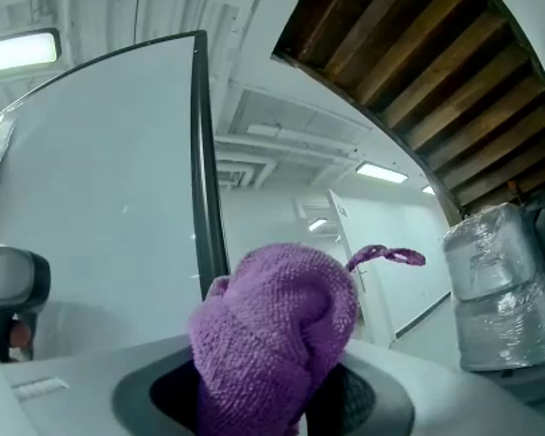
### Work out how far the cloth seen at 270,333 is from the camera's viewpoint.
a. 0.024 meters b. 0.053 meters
b. 0.053 meters

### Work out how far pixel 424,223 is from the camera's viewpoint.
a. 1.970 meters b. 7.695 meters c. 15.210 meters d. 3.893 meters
d. 3.893 meters

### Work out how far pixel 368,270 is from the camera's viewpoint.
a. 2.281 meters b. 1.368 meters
a. 2.281 meters

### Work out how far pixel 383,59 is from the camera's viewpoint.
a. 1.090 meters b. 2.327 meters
a. 1.090 meters

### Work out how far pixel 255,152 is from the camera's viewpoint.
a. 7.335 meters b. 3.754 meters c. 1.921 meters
c. 1.921 meters

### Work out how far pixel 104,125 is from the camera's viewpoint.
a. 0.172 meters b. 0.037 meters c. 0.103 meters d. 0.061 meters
a. 0.172 meters

